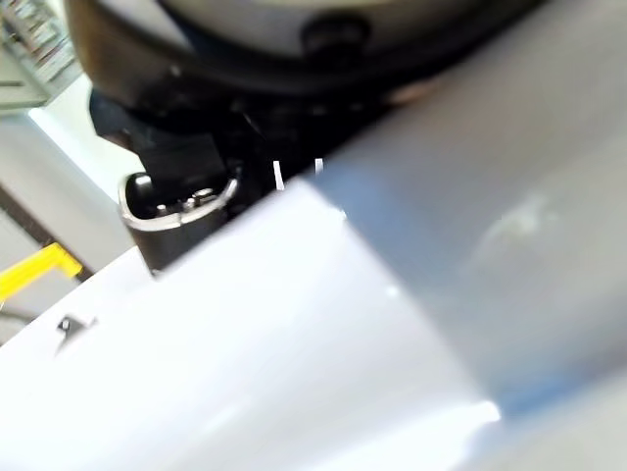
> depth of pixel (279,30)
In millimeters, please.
37 mm
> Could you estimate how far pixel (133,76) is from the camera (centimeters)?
4.5 cm
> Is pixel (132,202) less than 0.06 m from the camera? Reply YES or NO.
NO
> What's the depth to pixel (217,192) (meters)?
0.073 m
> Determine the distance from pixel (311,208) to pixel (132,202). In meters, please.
0.050 m
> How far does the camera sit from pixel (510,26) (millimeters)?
42 mm
